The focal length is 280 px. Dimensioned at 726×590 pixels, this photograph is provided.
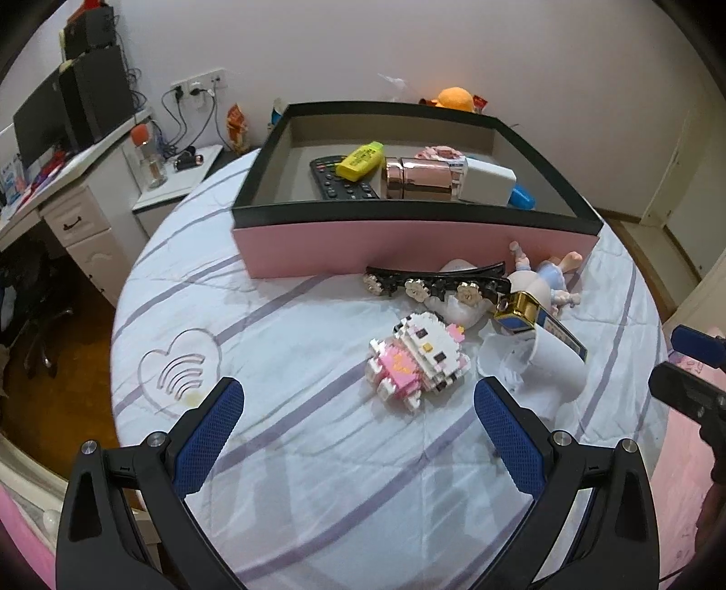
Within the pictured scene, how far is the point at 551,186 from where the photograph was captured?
0.216 metres

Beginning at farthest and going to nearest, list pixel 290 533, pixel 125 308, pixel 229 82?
pixel 229 82, pixel 125 308, pixel 290 533

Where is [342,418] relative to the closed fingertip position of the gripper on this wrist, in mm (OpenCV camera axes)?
(-7, 27, 5)

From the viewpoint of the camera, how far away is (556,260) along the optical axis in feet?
0.606

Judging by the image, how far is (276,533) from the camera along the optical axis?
96 mm

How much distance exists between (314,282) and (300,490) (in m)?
0.130

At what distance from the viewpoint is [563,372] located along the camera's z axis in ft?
0.349

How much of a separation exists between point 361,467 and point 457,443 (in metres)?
0.051

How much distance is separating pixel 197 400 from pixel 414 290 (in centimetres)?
14.5

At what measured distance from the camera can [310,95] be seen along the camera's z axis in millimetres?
893

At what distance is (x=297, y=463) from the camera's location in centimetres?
12.0

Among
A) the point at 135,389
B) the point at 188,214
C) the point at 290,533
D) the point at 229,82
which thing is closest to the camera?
the point at 290,533

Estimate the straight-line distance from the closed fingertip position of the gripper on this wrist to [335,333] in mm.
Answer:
39

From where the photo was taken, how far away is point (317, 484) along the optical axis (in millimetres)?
114

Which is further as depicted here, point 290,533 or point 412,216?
point 412,216

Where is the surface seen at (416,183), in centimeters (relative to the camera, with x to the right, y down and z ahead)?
(4.5, -8.7, 19.6)

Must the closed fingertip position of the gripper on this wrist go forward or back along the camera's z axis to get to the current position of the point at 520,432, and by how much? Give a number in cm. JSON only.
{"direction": "back", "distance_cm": 6.2}

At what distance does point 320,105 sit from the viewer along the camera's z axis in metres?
0.284

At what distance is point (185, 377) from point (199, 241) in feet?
0.400

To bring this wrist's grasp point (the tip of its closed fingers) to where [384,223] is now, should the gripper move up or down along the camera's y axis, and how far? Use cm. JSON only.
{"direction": "up", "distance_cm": 7.9}

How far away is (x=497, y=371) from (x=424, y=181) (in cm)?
14.4

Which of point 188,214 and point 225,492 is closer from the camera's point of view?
point 225,492

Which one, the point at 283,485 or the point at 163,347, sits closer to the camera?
the point at 283,485

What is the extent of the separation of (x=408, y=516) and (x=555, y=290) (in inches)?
6.38

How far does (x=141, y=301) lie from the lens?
0.567 ft

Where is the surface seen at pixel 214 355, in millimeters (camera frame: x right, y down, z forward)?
(-87, 34, 153)

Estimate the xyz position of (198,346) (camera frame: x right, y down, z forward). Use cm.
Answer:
(-10.0, 3.0, 15.5)
